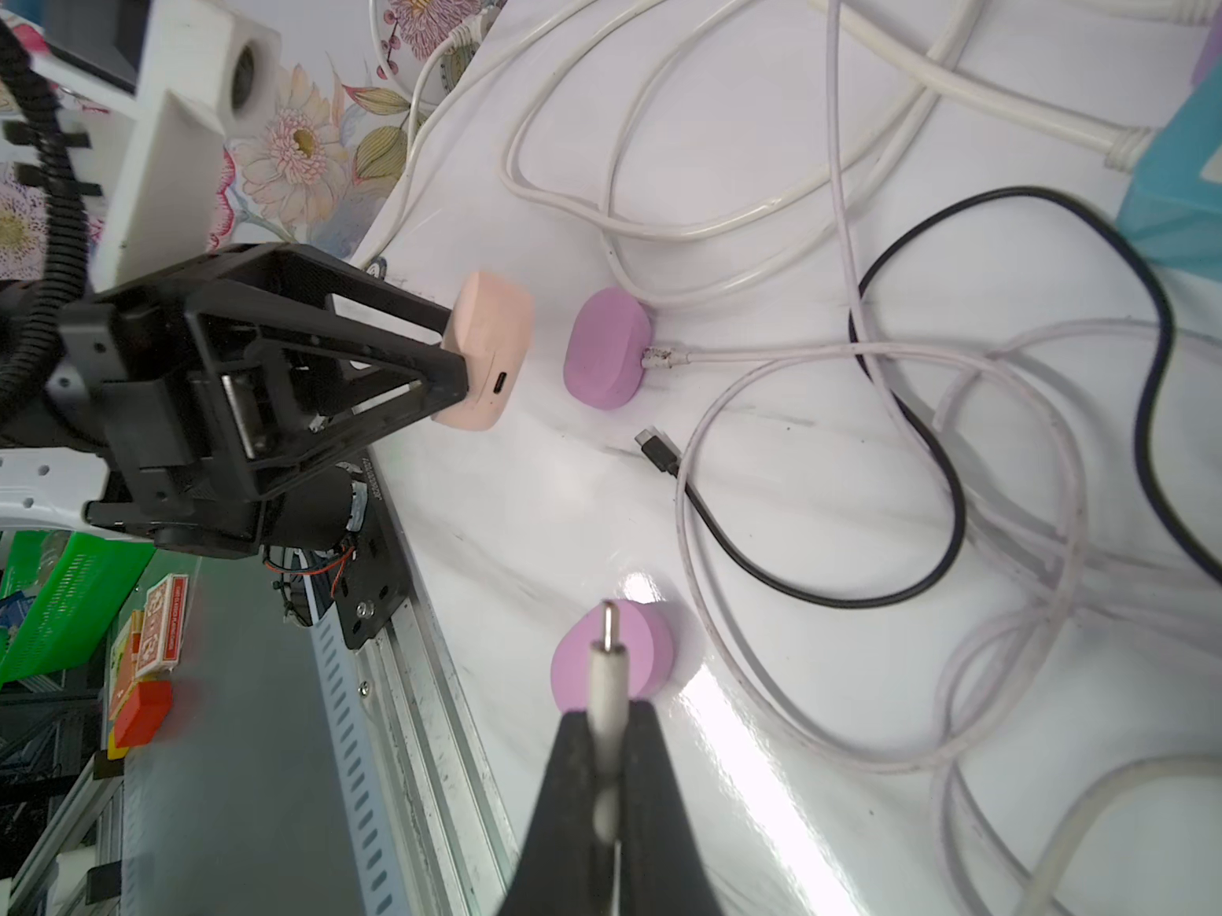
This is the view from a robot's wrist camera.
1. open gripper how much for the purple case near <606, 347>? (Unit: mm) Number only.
42
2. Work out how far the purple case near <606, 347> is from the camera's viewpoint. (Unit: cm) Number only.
27.0
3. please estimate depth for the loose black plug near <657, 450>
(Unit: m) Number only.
0.257
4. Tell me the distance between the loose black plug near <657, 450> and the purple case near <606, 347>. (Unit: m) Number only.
0.056
